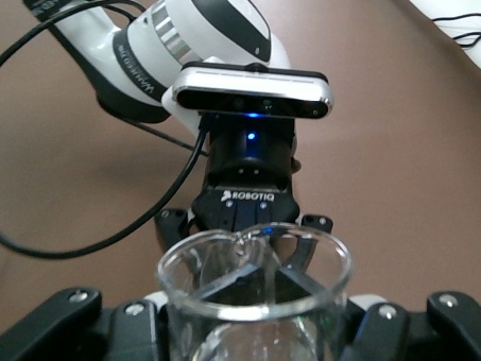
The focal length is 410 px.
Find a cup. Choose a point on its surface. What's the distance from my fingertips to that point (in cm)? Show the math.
Where the fingertips would meet: pixel (275, 273), depth ≈ 16.4 cm
Cup: pixel (255, 294), depth ≈ 12.8 cm
Forward = object depth − fingertip depth = 12.8 − 16.4 = -3.6 cm
Right of the fingertips ≈ -0.4 cm
Down from the fingertips ≈ -0.6 cm
Total distance = √(forward² + right² + down²) = √((-3.6)² + (-0.4)² + (-0.6)²) = 3.7 cm
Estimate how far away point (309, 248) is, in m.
0.15
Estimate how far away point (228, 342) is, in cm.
9.5
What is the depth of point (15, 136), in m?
0.56
